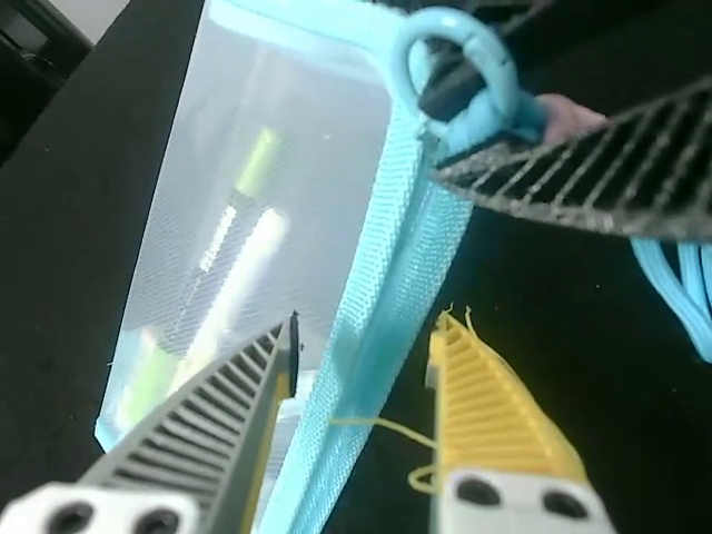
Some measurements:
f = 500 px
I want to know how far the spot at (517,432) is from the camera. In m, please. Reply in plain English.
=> The spot at (517,432) has a depth from the camera of 0.090 m.
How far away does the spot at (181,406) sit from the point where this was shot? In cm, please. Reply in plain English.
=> The estimated depth of the spot at (181,406) from the camera is 9.5 cm.
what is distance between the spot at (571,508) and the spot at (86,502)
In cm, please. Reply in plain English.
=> The spot at (571,508) and the spot at (86,502) sit about 6.9 cm from each other.
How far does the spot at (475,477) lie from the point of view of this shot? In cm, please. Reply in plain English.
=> From the lens, the spot at (475,477) is about 7.6 cm away.
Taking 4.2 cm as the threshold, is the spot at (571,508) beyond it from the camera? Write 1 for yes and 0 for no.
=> 1
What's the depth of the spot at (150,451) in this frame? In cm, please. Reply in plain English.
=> The spot at (150,451) appears at a camera distance of 8.4 cm.
